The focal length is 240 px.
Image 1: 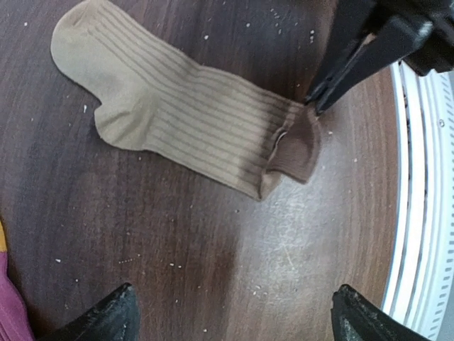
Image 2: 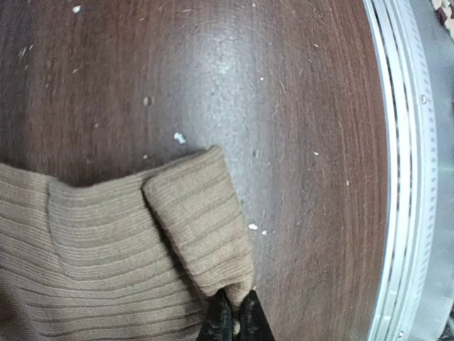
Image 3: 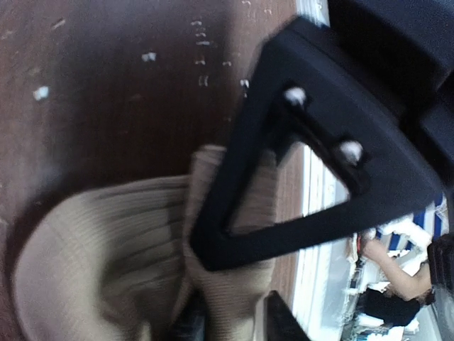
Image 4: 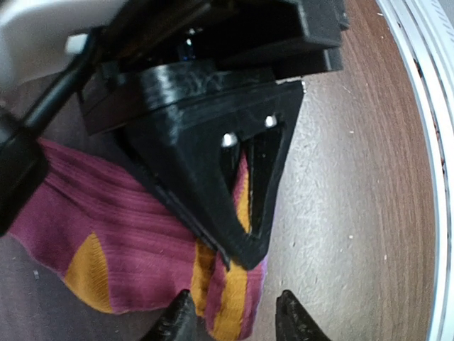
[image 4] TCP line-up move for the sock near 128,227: Left by 0.056m and up by 0.016m.
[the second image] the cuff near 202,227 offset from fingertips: Left by 0.012m, up by 0.035m and forward by 0.007m.
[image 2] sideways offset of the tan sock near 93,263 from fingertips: Left by 0.054m.
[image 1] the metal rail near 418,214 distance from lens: 0.195m.
